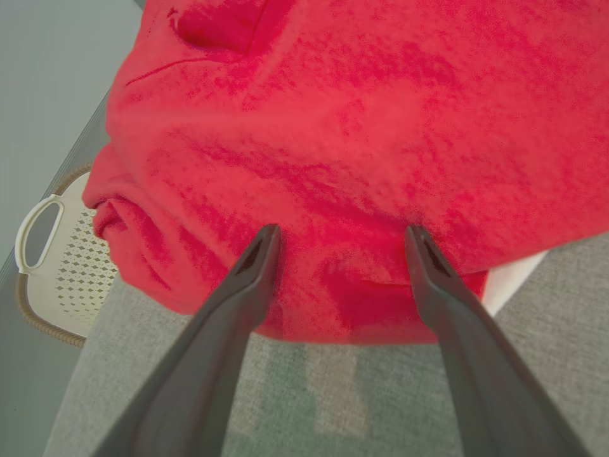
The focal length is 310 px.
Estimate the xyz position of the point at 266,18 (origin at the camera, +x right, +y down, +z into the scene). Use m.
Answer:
(-0.017, -0.091, 0.131)

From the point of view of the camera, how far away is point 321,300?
0.105 metres

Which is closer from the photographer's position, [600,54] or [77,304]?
[600,54]

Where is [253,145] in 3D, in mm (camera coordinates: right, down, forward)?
(-18, -30, 114)

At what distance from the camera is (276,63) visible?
12.2 centimetres

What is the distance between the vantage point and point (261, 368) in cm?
12.0

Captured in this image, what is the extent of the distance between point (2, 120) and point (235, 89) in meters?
0.577

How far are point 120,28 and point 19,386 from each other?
2.151 ft

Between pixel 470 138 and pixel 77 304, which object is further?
pixel 77 304

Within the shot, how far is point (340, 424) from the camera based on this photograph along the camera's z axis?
0.106m

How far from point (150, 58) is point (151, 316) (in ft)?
0.385

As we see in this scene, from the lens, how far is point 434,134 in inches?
3.90

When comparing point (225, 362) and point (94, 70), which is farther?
point (94, 70)

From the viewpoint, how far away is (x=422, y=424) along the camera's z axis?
0.098m

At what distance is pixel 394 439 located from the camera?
10.0cm

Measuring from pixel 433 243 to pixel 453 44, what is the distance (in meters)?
0.070

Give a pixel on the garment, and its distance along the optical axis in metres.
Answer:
(403, 115), 0.103 metres

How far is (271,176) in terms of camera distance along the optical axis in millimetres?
115
